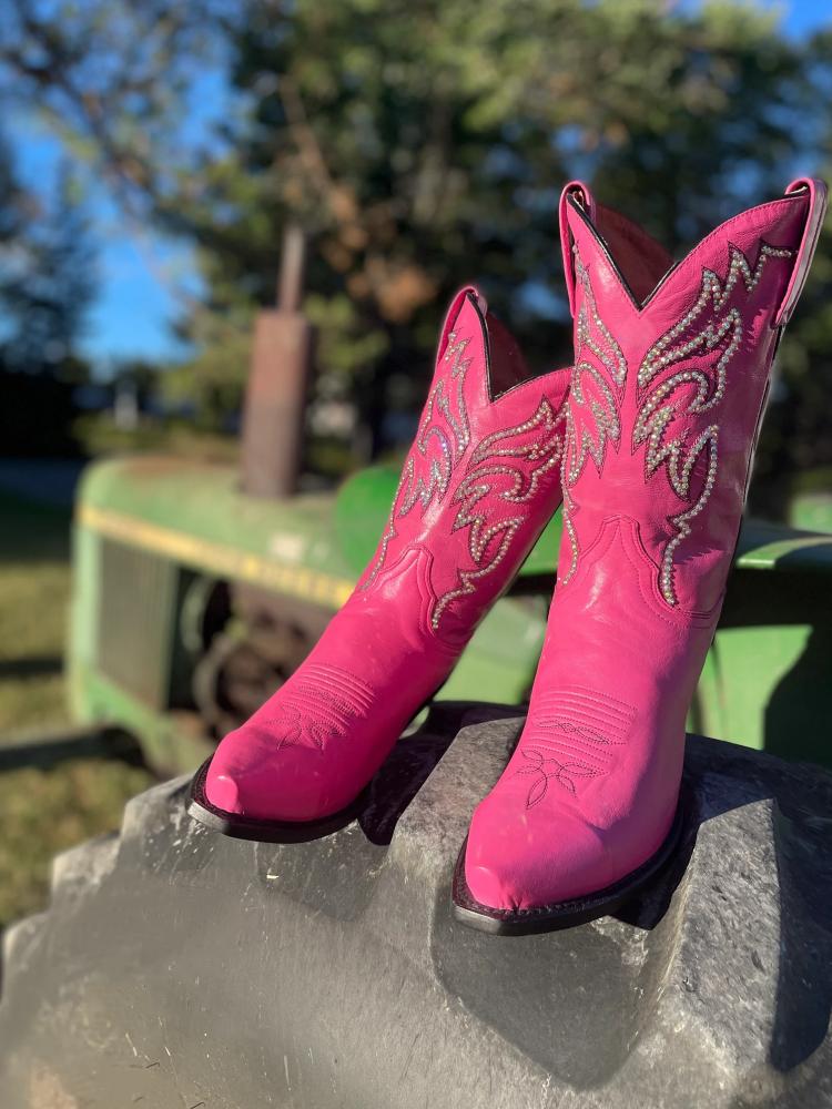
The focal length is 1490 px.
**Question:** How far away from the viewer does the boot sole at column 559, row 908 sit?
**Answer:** Estimated at 69.2 cm.

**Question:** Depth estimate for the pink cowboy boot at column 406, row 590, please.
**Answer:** Roughly 84.7 cm from the viewpoint.

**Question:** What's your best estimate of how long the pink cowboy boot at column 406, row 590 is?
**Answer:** Around 30.5 cm long.

